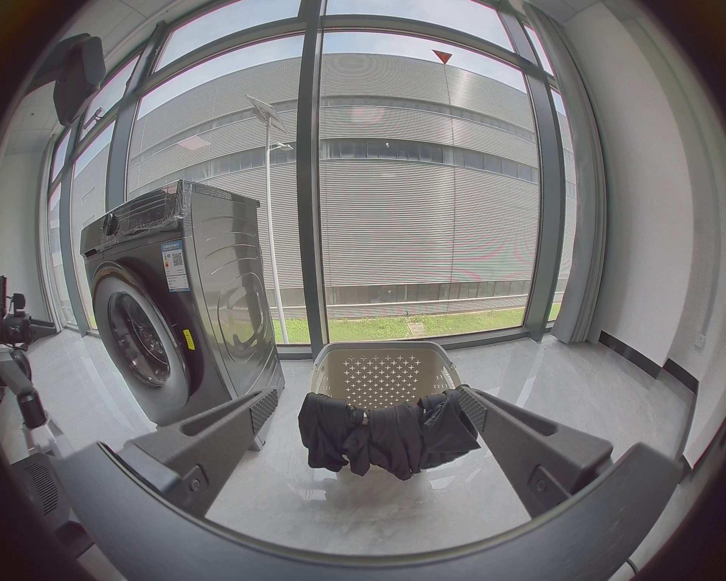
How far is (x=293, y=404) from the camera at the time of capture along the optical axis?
2.436 feet

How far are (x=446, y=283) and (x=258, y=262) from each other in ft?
3.111

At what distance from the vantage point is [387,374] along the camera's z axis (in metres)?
0.608

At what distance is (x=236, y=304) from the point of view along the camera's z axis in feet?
1.656

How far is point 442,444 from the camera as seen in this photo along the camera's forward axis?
0.316m

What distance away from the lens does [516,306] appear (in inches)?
45.90

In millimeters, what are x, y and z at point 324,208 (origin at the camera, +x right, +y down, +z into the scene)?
(-192, -403, 906)

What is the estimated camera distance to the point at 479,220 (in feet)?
3.192

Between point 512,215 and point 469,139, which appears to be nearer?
point 469,139

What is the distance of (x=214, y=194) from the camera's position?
0.385 meters

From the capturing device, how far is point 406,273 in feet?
3.397

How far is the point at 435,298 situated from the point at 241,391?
1017mm

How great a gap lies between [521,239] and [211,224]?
4.983ft

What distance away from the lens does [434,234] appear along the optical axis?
98.1 centimetres

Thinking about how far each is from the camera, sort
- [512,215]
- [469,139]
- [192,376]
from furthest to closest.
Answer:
[512,215] → [469,139] → [192,376]

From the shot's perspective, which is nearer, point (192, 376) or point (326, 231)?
point (192, 376)

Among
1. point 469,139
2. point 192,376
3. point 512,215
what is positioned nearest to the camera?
point 192,376

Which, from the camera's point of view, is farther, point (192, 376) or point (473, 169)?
point (473, 169)

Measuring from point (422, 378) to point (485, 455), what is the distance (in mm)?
369

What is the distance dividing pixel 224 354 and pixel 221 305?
12.7 cm

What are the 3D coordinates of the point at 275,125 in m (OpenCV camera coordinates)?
(-0.441, -0.824, 0.746)

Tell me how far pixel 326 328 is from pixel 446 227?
0.862m

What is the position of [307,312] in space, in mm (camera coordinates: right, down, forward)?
(-263, 103, 896)
